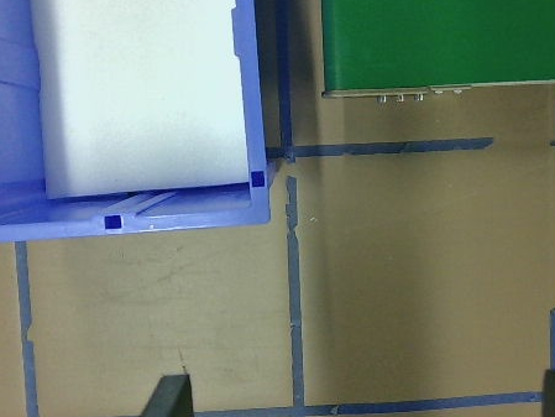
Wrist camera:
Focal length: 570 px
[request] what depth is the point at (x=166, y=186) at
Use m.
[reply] 0.486 metres
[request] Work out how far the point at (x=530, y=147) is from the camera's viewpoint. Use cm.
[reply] 49.7 centimetres
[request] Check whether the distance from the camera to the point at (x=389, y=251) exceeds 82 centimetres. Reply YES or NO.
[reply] NO
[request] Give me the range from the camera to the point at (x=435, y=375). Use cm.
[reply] 53.1 centimetres
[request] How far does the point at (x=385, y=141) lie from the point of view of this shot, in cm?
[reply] 50.3 centimetres
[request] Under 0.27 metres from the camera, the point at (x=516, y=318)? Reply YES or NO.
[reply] NO
